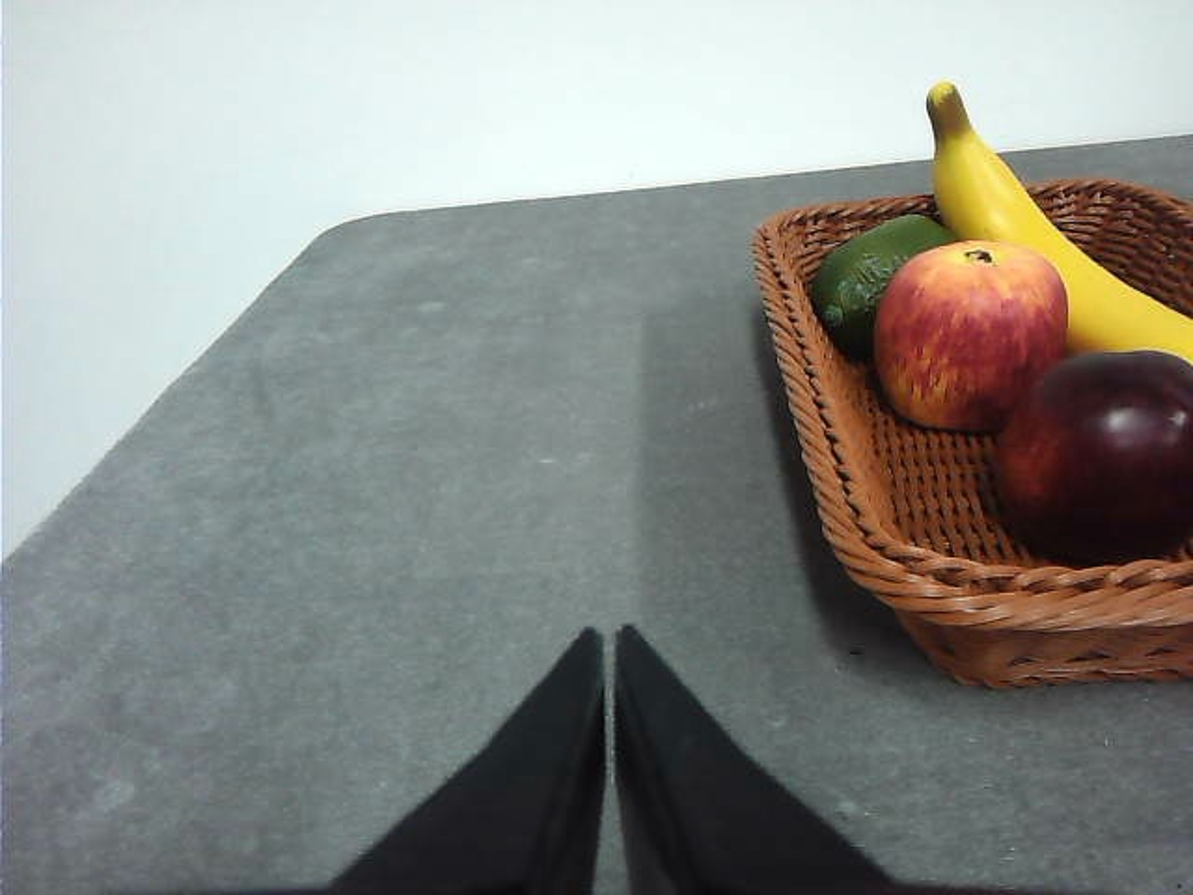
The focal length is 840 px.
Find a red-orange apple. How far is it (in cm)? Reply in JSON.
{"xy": [972, 321], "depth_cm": 30.6}
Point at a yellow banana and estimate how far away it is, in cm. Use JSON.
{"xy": [983, 204], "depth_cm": 38.0}
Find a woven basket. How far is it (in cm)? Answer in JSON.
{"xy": [1003, 616], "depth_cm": 20.1}
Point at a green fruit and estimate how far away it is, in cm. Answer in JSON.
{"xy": [854, 271], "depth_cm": 37.4}
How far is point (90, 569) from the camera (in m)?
0.347
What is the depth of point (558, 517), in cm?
34.4
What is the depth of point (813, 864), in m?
0.069
